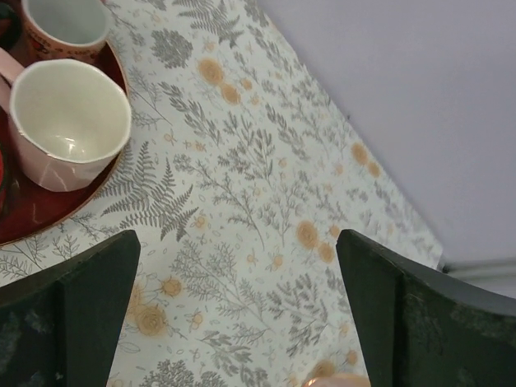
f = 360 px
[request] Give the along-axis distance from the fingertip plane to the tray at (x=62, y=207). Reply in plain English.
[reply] Around 12.6 centimeters forward.
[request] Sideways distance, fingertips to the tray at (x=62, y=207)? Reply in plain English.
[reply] Best guess: 17.0 centimeters to the left.
